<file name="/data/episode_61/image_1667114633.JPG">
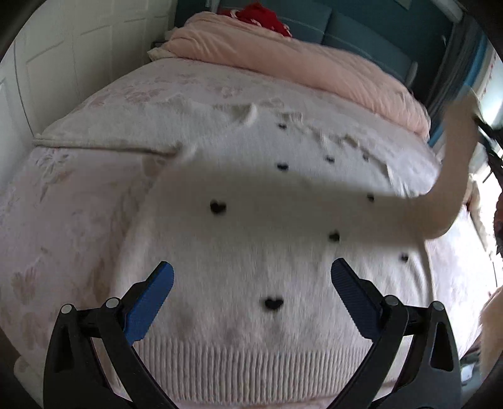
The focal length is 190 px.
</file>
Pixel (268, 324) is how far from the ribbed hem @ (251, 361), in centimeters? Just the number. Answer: 4.2
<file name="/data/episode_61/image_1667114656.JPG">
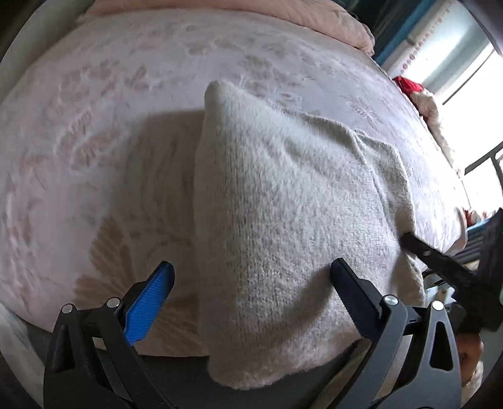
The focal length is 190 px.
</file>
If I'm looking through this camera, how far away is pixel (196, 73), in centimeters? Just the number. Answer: 24.2
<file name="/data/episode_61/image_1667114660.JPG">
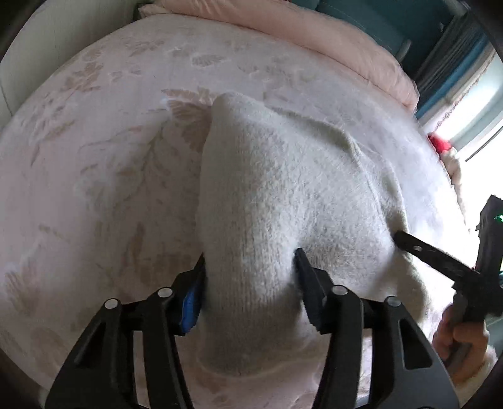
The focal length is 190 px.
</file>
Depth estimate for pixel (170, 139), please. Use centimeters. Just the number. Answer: 18.1
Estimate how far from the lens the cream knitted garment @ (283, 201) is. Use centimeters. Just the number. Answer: 10.5
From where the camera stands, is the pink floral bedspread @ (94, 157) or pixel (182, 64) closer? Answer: pink floral bedspread @ (94, 157)
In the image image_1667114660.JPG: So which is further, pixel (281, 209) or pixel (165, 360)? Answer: pixel (281, 209)
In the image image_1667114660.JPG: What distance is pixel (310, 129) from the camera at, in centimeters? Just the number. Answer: 19.3
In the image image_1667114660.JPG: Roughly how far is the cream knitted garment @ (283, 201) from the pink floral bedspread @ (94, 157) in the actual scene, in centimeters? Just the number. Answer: 18.0
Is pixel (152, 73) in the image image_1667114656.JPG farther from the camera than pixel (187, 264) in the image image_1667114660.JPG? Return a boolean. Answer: true
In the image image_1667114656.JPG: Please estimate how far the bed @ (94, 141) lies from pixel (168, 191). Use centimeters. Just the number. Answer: 11.8
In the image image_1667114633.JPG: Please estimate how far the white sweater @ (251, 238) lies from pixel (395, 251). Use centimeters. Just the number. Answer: 25.5
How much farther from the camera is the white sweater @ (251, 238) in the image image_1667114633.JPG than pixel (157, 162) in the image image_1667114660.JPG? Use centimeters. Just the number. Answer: 5.1
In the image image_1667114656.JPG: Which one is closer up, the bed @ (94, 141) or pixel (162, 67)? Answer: bed @ (94, 141)
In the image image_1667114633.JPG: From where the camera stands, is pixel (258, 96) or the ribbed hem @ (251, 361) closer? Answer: ribbed hem @ (251, 361)
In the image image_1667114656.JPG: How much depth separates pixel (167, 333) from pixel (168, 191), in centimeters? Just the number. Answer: 3.9
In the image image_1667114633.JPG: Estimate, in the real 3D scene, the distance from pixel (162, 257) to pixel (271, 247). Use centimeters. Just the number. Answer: 11.8
